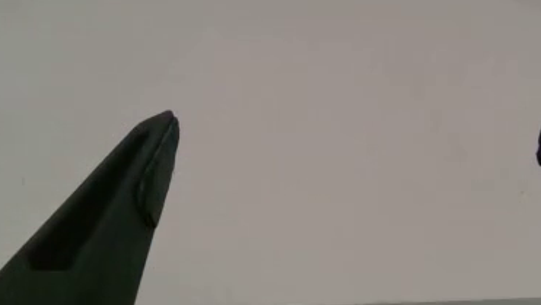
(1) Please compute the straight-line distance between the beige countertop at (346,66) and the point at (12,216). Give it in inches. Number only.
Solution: 13.6
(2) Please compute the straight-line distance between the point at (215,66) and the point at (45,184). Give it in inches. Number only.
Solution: 8.2
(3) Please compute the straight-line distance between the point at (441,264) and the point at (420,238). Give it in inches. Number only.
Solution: 1.0
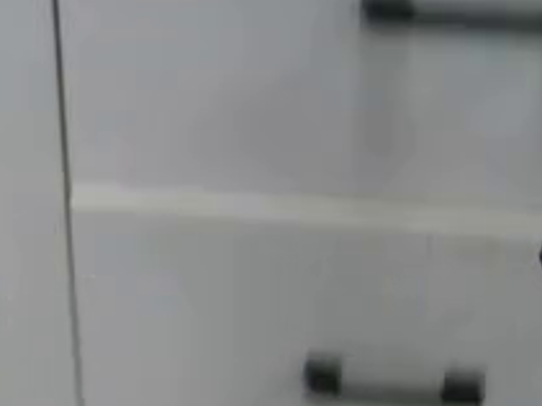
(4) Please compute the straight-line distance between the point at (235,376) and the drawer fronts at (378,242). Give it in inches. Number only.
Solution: 4.8
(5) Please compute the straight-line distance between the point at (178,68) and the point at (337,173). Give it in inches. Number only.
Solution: 3.7
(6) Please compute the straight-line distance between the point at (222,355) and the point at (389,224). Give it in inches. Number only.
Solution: 4.9
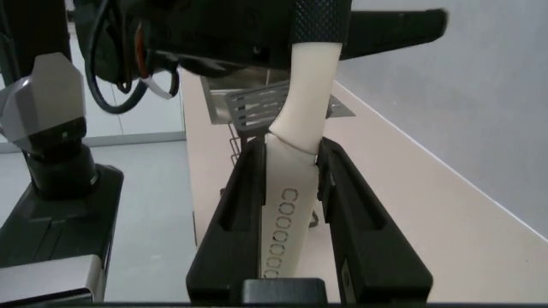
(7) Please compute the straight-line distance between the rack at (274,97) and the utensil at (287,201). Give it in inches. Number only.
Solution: 9.6
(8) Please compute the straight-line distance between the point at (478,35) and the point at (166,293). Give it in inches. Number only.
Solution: 50.0
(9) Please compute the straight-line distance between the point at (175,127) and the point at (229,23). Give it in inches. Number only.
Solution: 71.1
